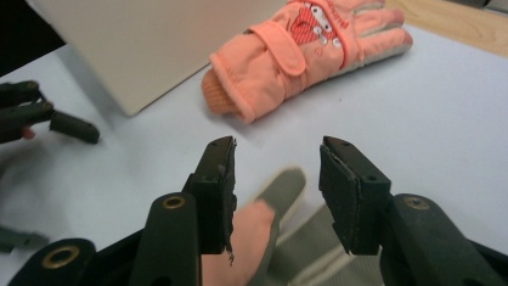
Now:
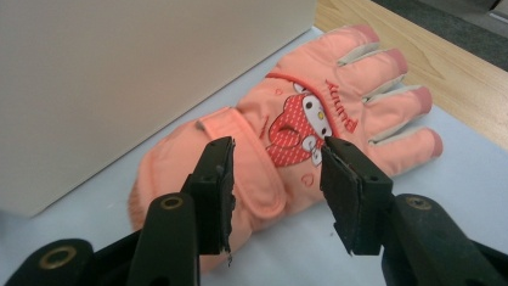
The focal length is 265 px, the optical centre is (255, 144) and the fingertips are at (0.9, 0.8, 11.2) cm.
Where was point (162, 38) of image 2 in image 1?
out of view
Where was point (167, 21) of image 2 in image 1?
out of view
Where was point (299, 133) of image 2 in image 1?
[310, 25]
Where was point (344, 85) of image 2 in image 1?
[338, 2]
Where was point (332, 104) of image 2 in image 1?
[330, 12]
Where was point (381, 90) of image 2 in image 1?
[364, 8]
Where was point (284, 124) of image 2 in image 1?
[300, 21]
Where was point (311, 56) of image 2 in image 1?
out of view
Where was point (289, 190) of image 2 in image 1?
[307, 60]
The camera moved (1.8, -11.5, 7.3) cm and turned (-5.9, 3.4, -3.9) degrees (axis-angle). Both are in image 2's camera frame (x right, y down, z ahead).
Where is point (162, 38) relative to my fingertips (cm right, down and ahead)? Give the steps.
In image 1: out of view, so can't triangulate
Depth by eye: about 16.2 cm
Right of the camera = (x - centre x) * depth / focal length = (162 - 255) * 16.2 / 265 = -5.7 cm
Down from the camera = (y - centre y) * depth / focal length = (38 - 144) * 16.2 / 265 = -6.5 cm
From the fingertips = (right, down, depth) - fingertips = (-5.7, -6.5, 16.2) - (0.9, 0.8, 11.2) = (-6.6, -7.3, 5.0) cm
Would closing now pinch that exact spot? no
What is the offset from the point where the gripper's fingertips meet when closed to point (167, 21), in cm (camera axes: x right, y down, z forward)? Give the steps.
In image 1: out of view, so can't triangulate
Depth by eye: about 15.6 cm
Right of the camera = (x - centre x) * depth / focal length = (167 - 255) * 15.6 / 265 = -5.2 cm
Down from the camera = (y - centre y) * depth / focal length = (21 - 144) * 15.6 / 265 = -7.2 cm
From the fingertips = (right, down, depth) - fingertips = (-5.2, -7.2, 15.6) - (0.9, 0.8, 11.2) = (-6.1, -8.0, 4.4) cm
Would closing now pinch that exact spot? no
